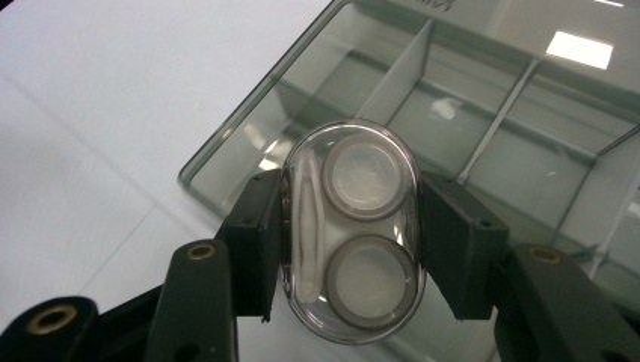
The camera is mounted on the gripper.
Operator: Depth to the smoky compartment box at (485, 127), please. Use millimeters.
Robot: 171 millimeters
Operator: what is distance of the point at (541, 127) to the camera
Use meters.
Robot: 0.165 meters
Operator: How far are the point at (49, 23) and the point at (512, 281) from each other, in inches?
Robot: 13.6 inches
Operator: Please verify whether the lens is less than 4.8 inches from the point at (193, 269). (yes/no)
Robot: Yes
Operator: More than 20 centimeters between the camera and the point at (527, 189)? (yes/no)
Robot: No
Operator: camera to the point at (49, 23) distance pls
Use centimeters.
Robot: 25.6 centimeters
